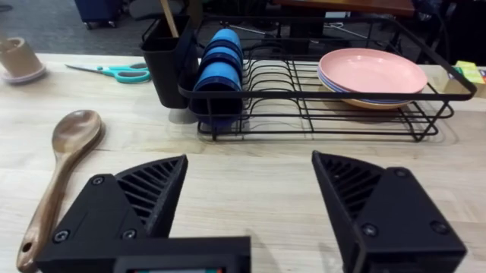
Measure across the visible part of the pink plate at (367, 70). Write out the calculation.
True size ≈ 17.4 cm
Opposite edges: (319, 69), (423, 71)
Size in pixels = sqrt((423 - 319)^2 + (71 - 69)^2) = 104 px
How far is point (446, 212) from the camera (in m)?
0.33
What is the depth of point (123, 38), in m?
2.99
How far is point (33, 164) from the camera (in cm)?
38.9
